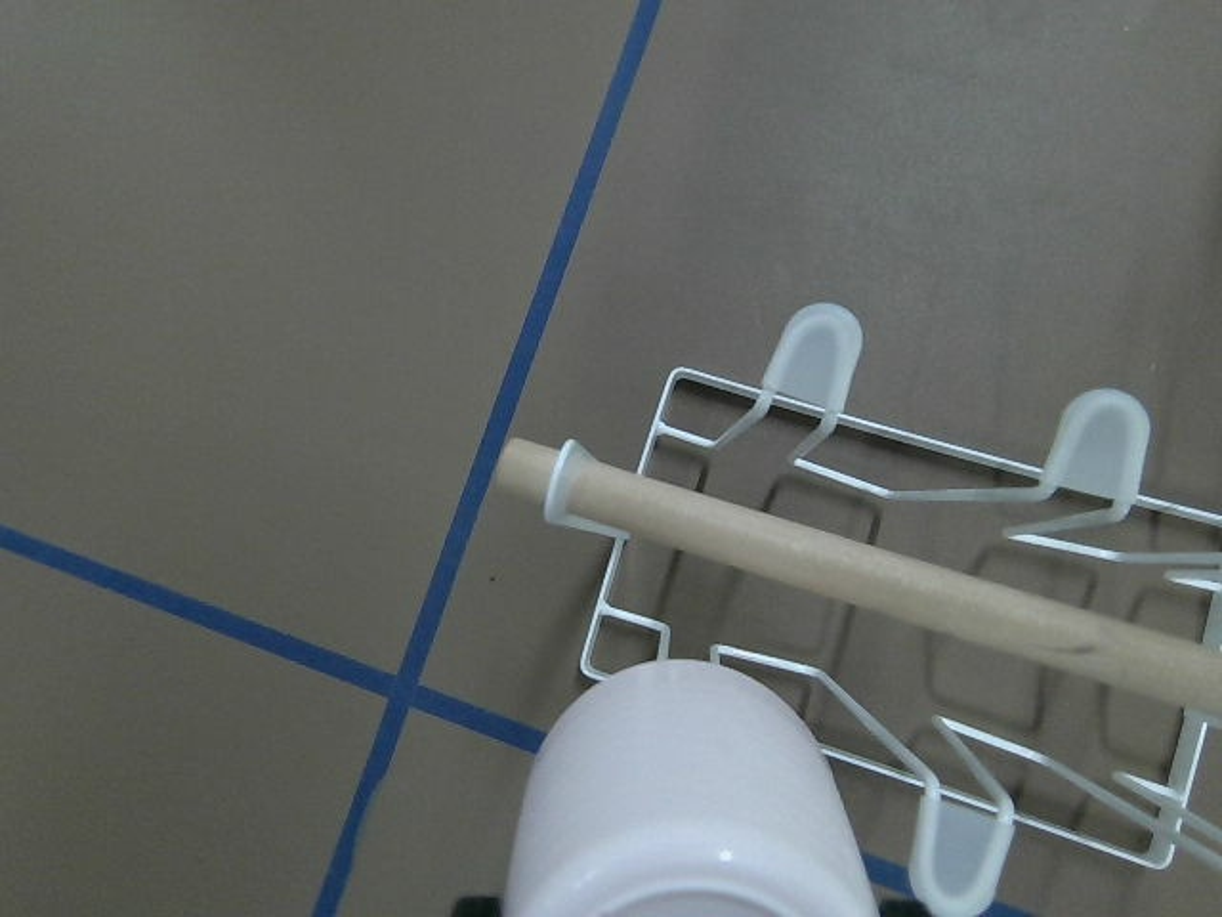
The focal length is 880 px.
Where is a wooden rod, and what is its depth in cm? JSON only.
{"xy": [1131, 658], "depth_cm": 18.2}
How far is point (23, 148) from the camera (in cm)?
43.5
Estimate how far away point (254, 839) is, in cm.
37.5
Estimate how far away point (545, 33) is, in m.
0.41
